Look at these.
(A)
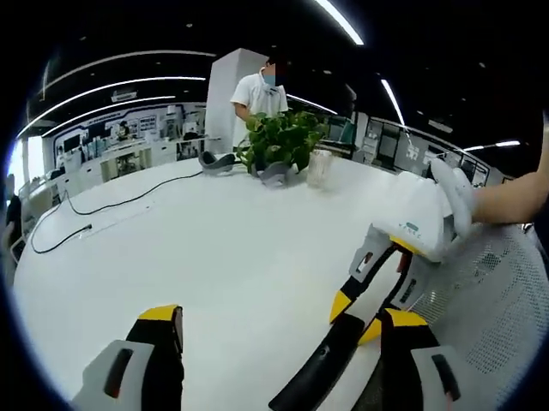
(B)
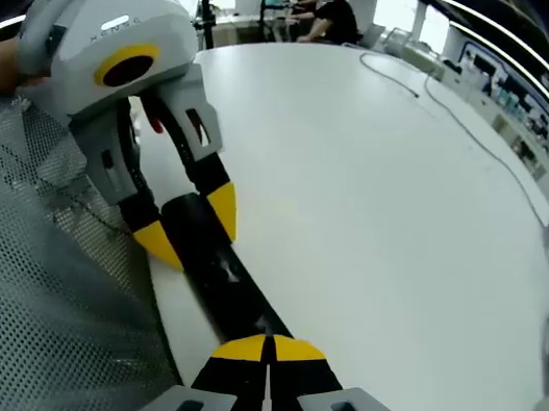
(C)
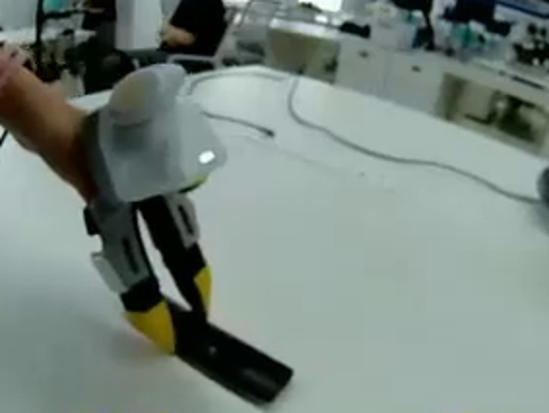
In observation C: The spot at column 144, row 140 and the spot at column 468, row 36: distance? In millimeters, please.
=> 4457 millimeters
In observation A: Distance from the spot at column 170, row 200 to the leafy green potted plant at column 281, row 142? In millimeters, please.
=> 435 millimeters
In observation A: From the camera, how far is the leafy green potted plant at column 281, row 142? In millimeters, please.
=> 635 millimeters
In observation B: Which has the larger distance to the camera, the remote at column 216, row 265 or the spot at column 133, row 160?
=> the remote at column 216, row 265
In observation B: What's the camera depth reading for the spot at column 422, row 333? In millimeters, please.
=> 139 millimeters
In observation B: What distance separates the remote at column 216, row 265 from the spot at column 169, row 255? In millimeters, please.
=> 39 millimeters
